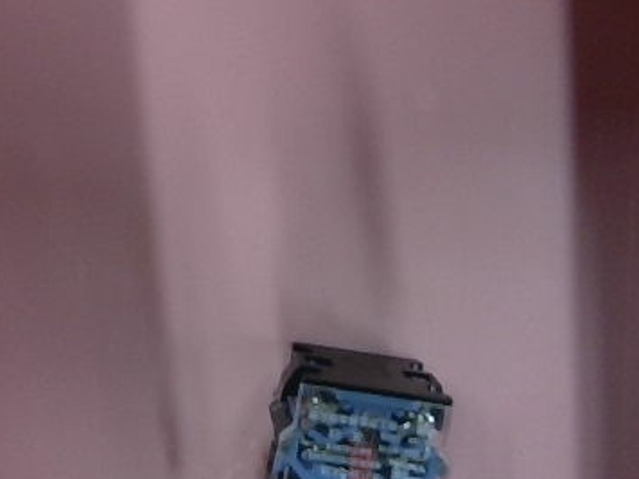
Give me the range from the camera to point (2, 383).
19 cm.
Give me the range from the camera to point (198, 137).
19 cm.
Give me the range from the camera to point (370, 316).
20 cm.
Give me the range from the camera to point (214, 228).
19 cm.
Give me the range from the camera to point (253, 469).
20 cm.
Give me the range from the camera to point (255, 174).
19 cm.
